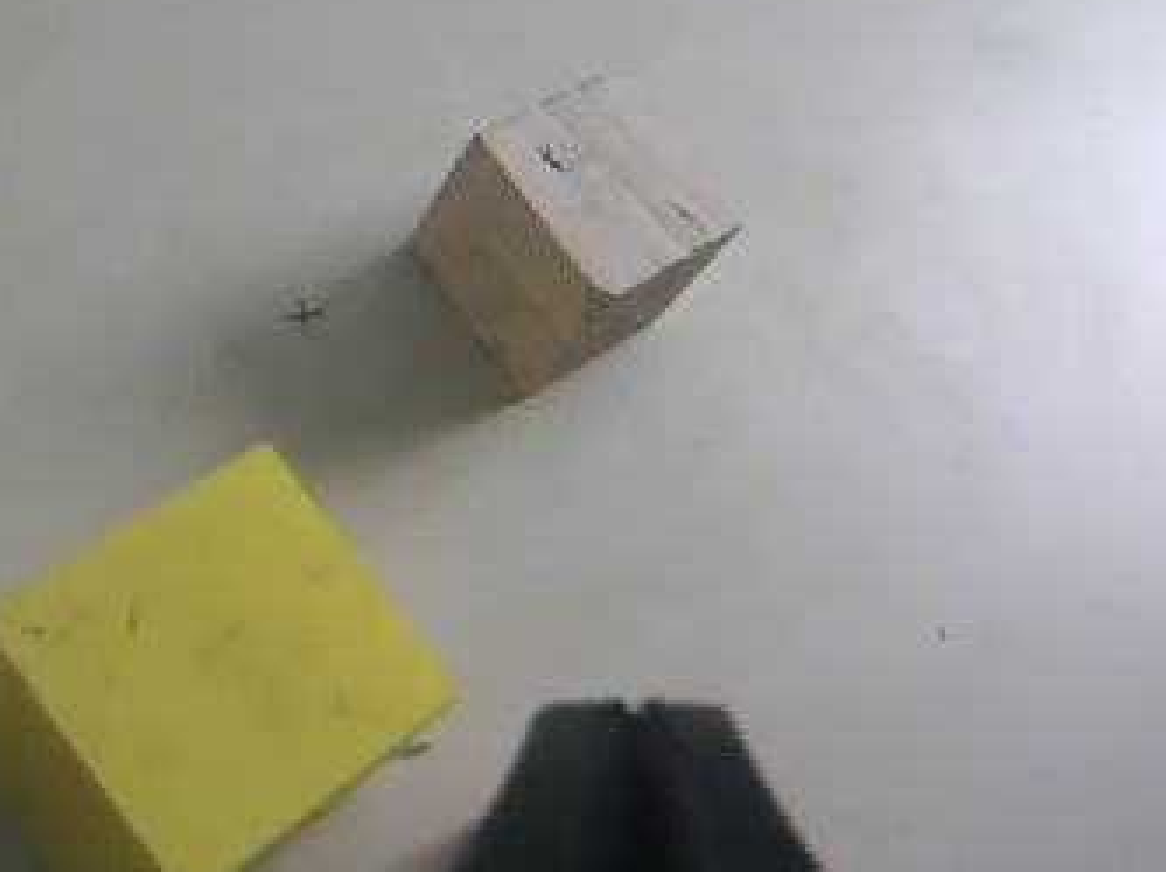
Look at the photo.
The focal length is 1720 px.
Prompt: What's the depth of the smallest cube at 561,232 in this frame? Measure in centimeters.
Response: Approx. 38.6 centimeters

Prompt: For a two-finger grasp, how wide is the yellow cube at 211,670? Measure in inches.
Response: Approx. 3.2 inches

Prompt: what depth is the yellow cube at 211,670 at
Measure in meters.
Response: Approx. 0.294 meters

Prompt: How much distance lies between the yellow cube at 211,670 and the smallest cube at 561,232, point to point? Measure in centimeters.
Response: Approx. 13.5 centimeters

